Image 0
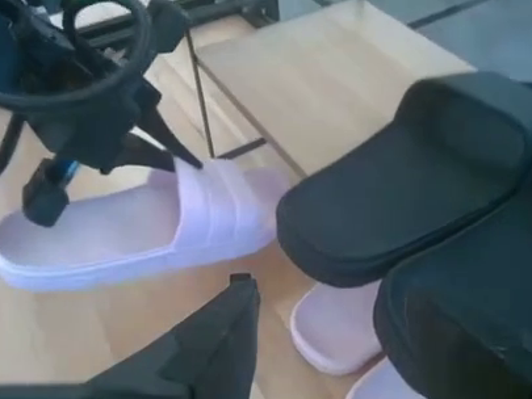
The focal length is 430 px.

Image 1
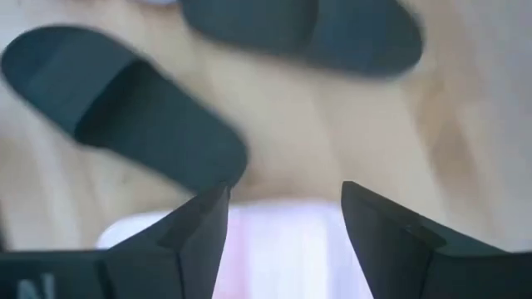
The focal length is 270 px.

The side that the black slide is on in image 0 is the right.
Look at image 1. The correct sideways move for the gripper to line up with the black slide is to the left.
